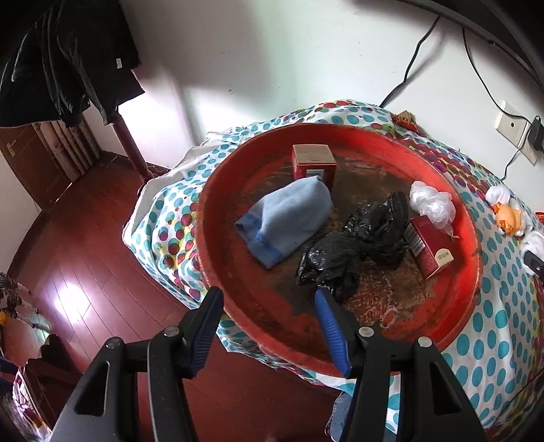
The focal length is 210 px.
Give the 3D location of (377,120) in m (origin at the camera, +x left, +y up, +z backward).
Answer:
(-0.215, 0.224, -0.325)

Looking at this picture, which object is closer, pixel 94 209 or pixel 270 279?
pixel 270 279

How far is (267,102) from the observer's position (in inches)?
20.67

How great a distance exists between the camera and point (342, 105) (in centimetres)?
35.9

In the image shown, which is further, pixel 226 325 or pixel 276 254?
pixel 226 325

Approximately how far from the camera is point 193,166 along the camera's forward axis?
0.54 metres

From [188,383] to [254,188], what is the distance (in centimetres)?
76.1

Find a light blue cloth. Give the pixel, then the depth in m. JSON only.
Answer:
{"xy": [286, 217], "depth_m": 0.193}

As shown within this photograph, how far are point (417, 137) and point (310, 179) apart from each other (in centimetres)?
35.8

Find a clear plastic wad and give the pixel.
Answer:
[431, 200]

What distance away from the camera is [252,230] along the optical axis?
0.678ft

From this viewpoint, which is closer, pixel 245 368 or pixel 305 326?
pixel 305 326

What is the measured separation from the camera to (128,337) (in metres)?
0.69

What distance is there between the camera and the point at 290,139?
287 millimetres

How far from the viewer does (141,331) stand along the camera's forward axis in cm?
70.7

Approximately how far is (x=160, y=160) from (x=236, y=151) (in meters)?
1.15

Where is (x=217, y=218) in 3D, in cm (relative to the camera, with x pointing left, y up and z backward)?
(5.5, 1.8, -21.9)

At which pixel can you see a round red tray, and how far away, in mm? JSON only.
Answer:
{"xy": [245, 299], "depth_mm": 178}

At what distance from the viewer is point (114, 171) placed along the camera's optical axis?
1.45 meters

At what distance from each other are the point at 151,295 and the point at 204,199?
32.42 inches
